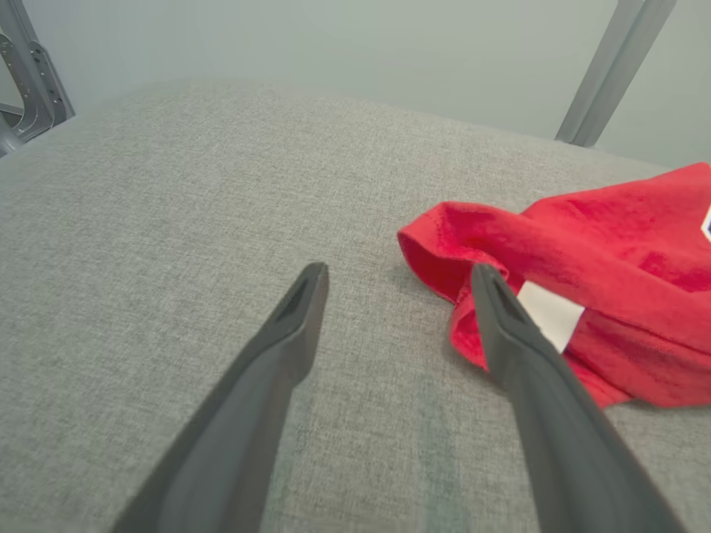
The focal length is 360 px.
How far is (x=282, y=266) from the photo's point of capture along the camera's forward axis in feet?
0.59

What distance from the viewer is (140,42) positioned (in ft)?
2.12

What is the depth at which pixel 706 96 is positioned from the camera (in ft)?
1.58

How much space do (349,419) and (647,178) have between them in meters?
0.31

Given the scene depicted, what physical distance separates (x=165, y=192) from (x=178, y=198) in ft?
0.03

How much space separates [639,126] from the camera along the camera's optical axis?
54.2 centimetres

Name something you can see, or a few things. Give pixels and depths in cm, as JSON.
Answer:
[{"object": "garment", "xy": [656, 297], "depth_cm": 12.0}]

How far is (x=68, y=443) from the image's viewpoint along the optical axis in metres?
0.13

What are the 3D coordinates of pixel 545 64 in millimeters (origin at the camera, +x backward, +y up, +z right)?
(-512, 310, 290)

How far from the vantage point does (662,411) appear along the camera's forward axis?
0.445ft

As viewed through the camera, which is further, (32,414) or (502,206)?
(502,206)

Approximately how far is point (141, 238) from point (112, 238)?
0.046ft

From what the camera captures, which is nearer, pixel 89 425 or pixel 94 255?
pixel 89 425

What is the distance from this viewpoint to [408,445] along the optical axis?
0.420 ft

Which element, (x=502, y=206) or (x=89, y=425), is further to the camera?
(x=502, y=206)

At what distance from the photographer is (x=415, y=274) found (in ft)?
0.58

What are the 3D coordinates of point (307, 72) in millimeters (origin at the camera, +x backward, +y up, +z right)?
(-613, 331, -81)

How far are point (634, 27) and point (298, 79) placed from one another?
0.52m
